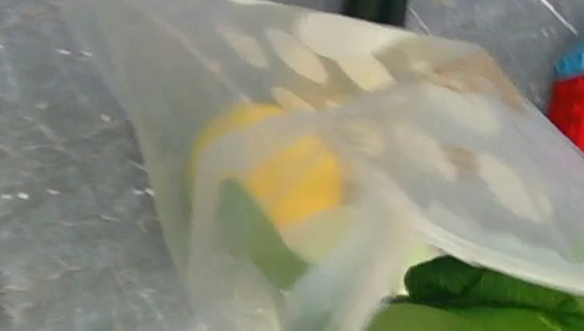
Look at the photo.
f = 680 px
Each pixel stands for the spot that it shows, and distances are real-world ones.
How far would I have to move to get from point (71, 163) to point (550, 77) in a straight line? 30.9 cm
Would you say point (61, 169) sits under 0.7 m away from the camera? yes
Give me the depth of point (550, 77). 45.3 cm
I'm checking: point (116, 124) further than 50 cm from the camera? no
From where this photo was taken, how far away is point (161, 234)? 35.6 cm
